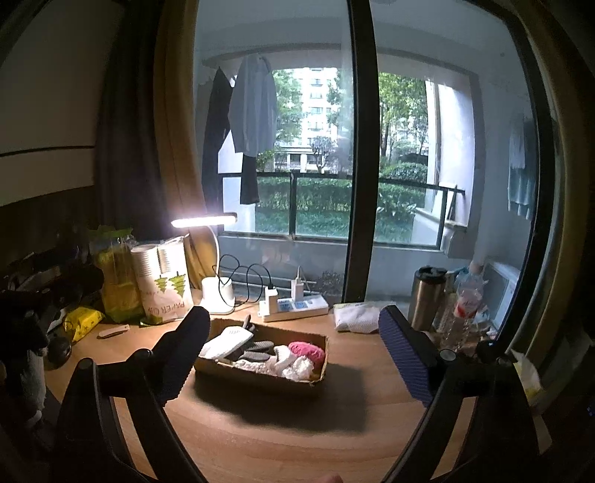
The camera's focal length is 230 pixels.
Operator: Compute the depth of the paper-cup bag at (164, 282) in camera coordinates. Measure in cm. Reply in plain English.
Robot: From the lens, the paper-cup bag at (164, 282) is about 50 cm away.
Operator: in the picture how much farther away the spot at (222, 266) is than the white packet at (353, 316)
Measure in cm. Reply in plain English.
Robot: The difference in camera distance, the spot at (222, 266) minus the white packet at (353, 316), is 11 cm.
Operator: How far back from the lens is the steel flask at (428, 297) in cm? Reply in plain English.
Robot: The range from the camera to the steel flask at (428, 297) is 48 cm.
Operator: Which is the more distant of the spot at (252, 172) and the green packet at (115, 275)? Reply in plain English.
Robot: When the spot at (252, 172) and the green packet at (115, 275) are compared by camera distance, the farther is the spot at (252, 172).
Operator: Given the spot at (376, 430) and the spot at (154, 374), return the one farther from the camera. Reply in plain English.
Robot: Seen from the camera, of the spot at (376, 430) and the spot at (154, 374) the further one is the spot at (376, 430).
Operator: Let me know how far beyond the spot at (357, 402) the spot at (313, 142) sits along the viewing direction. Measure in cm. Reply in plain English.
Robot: The spot at (313, 142) is more remote from the camera than the spot at (357, 402) by 34 cm.
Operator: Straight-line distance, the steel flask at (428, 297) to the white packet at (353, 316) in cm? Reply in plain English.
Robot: From the steel flask at (428, 297) to the white packet at (353, 316) it is 20 cm.
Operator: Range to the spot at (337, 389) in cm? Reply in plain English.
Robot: Judging by eye, the spot at (337, 389) is 37 cm from the camera.
